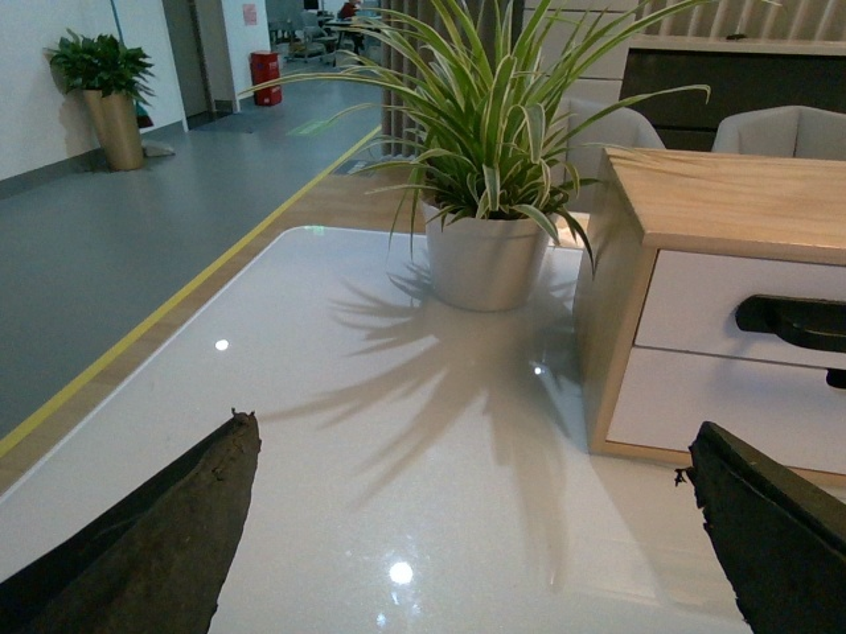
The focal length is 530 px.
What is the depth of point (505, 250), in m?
0.622
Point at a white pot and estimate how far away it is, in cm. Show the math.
Pixel: (483, 258)
Endpoints: (429, 251), (538, 271)
Span in pixels = √((538 − 429)² + (271 − 251)²) = 111 px
Real span ≈ 14.0 cm
Distance from the camera = focal length × real span / span in pixels = 530 × 14.0 / 111 = 66.8 cm
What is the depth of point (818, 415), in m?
0.402
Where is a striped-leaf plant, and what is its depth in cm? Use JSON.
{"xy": [497, 106], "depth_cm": 54.0}
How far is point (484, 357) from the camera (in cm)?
60.1
